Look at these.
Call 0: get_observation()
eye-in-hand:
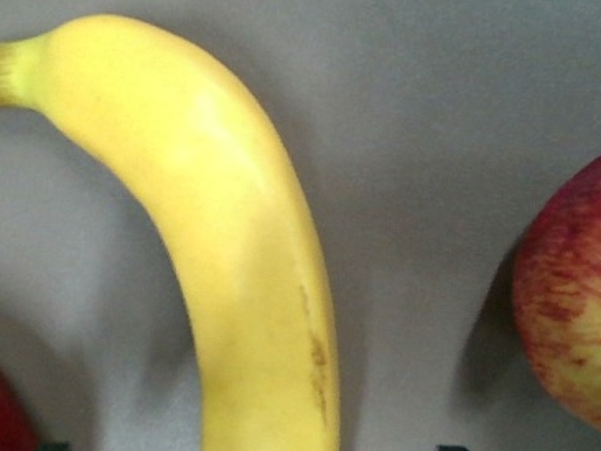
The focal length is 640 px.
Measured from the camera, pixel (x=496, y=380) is 18 centimetres away.
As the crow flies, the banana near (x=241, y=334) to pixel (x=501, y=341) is 8 centimetres.
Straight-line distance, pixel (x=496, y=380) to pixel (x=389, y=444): 4 centimetres.
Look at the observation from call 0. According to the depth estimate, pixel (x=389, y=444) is 18 centimetres from the camera.
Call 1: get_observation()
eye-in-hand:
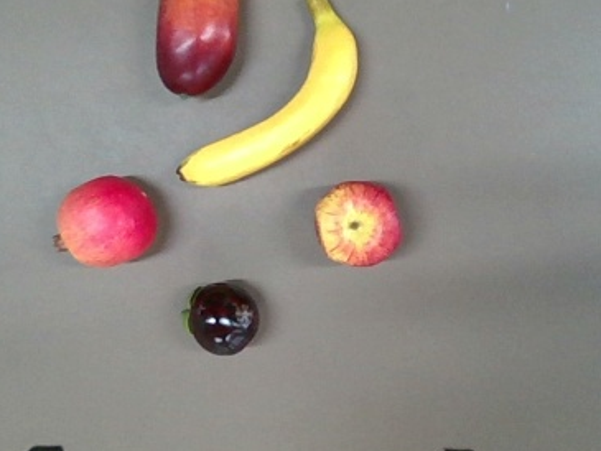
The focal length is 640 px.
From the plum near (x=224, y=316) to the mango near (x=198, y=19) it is 24 centimetres.
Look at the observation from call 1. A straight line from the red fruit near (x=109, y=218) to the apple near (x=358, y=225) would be 20 centimetres long.
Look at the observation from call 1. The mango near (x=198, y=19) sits 50 centimetres from the camera.
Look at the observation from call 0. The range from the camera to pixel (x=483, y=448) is 18 centimetres.
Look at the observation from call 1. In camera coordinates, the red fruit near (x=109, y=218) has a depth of 51 centimetres.
